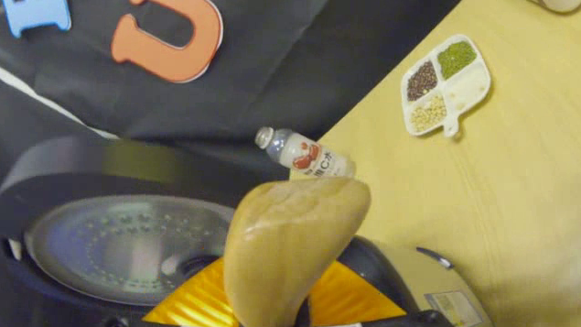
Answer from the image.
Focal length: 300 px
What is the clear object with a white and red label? It is a bottle.
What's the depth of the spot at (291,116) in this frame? 73.4 centimetres
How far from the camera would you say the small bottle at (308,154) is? 48.4 centimetres
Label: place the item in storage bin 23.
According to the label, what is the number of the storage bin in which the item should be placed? Bin 23
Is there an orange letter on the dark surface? Yes, there is.
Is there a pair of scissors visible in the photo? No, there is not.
